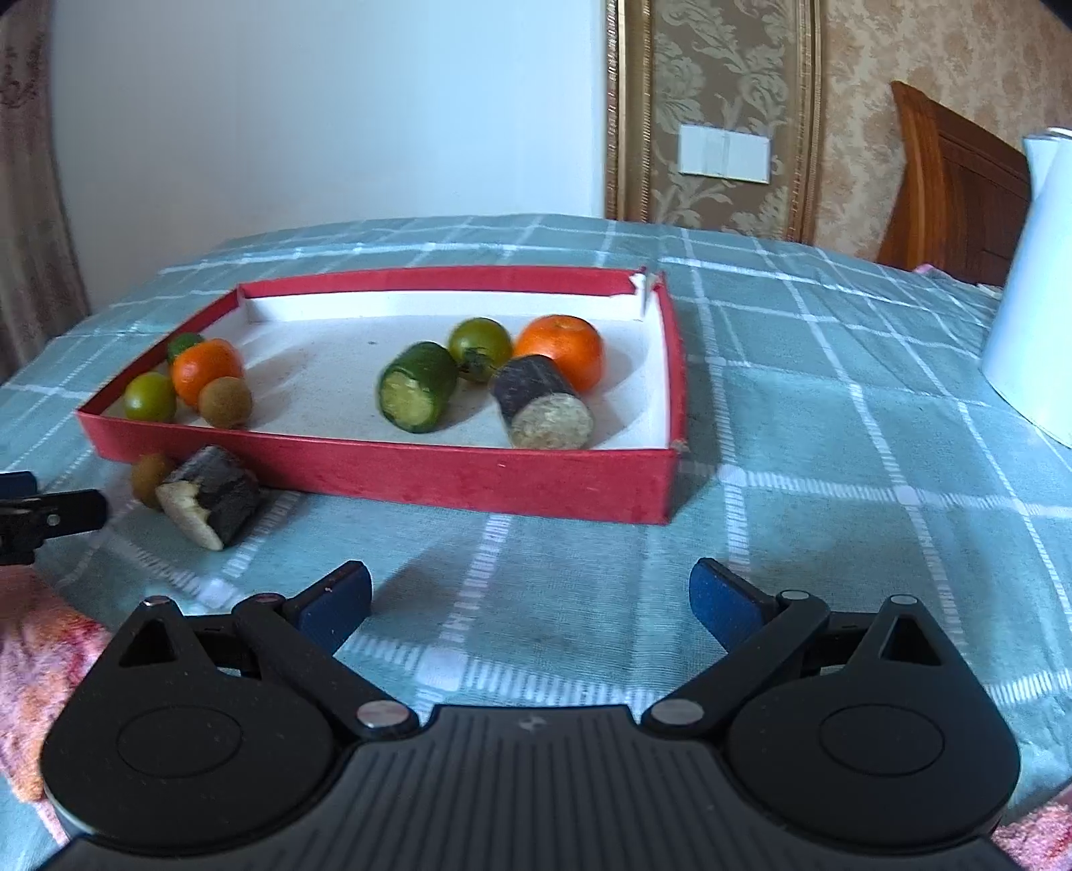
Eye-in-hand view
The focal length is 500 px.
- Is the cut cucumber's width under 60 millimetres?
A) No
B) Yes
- B
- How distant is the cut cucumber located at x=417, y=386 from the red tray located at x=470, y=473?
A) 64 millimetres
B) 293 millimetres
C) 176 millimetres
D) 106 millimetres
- A
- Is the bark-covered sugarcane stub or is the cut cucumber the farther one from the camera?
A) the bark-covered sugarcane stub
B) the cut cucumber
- B
